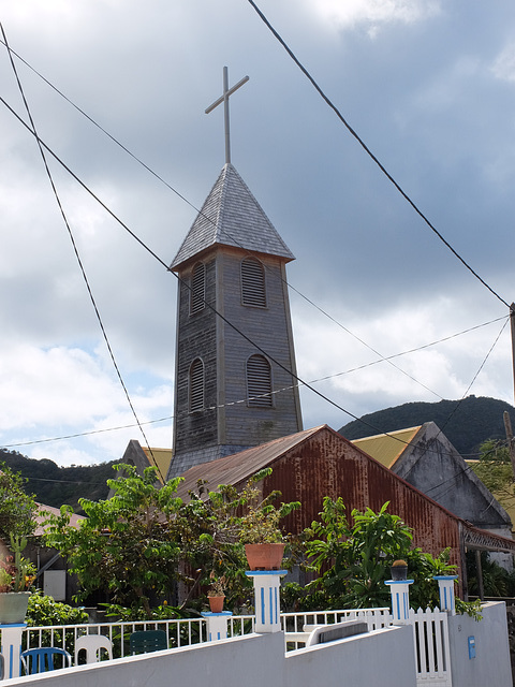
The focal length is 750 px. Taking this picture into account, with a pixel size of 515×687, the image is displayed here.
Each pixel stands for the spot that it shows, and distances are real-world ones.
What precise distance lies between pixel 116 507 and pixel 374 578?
4.81 metres

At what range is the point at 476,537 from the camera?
826 inches

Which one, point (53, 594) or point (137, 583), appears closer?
point (137, 583)

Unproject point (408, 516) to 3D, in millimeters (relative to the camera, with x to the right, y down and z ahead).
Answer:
(3916, 4501, 19531)

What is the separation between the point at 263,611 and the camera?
271 inches

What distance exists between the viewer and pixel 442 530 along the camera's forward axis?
19969mm

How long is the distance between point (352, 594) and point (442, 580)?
1.85 meters

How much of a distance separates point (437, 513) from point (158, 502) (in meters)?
9.16

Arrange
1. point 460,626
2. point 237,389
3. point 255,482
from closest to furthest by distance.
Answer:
1. point 460,626
2. point 255,482
3. point 237,389

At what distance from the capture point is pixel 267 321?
3041 centimetres

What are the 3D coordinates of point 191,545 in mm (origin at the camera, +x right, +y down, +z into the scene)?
(-1225, 3755, 13961)

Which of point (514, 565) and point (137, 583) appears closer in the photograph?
point (137, 583)

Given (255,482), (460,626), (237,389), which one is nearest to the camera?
(460,626)

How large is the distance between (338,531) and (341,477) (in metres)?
3.86

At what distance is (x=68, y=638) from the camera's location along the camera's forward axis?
1167 cm

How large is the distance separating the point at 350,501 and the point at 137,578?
7358 mm

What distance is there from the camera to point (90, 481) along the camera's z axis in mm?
53812

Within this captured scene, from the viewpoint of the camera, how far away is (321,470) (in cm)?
1886

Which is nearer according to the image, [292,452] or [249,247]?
[292,452]

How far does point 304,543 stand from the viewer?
50.5ft

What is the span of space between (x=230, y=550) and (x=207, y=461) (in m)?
14.0

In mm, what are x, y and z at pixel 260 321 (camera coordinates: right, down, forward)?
(108, -882, 30141)

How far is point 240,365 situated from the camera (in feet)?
94.9
